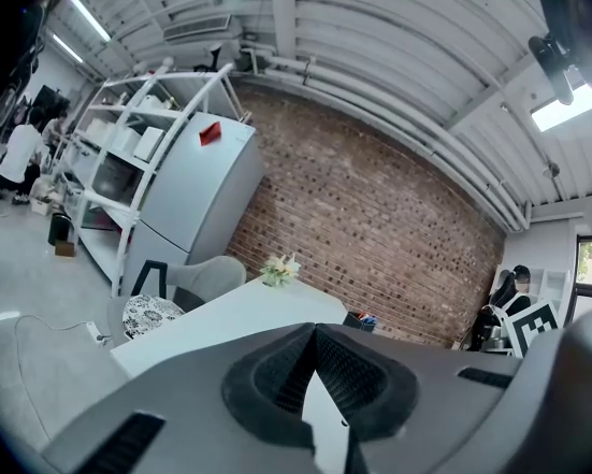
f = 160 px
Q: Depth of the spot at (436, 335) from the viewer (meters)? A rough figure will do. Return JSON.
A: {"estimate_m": 1.32}
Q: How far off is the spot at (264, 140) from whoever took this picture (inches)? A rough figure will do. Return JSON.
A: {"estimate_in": 61}
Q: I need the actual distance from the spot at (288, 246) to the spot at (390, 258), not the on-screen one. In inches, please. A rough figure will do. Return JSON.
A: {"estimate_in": 40}
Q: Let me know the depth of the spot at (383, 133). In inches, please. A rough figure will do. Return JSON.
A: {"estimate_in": 60}
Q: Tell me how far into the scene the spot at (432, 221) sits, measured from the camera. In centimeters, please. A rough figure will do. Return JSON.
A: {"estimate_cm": 143}
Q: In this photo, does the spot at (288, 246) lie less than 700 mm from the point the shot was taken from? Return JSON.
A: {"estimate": false}
